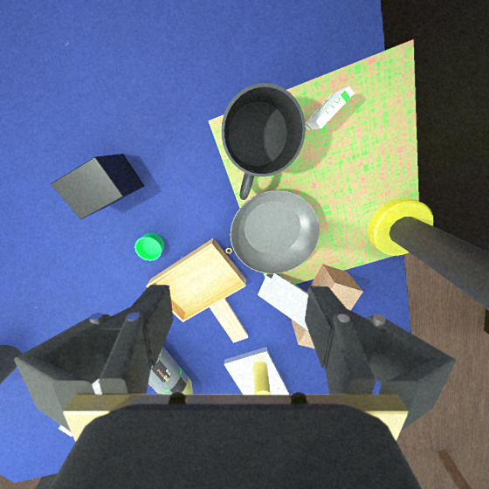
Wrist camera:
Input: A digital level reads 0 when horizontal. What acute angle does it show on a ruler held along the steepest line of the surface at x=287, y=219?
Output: roughly 0°
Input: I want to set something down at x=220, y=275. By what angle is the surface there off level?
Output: roughly 0°
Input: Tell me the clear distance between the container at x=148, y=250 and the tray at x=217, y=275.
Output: roughly 1.1 in
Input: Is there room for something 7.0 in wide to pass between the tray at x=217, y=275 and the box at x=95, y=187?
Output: no
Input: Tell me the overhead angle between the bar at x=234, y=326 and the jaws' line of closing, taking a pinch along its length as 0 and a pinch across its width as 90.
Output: roughly 64°
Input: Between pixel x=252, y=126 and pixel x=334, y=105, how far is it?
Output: roughly 4.1 in
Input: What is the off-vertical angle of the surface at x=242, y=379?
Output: roughly 88°
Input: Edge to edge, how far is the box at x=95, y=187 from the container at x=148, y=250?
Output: roughly 2.5 in
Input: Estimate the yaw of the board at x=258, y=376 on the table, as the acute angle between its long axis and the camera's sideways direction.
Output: roughly 68°
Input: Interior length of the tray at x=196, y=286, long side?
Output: roughly 5.3 in
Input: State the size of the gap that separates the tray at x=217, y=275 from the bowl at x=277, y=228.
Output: roughly 1.0 in
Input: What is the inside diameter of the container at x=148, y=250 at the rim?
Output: roughly 1.5 in
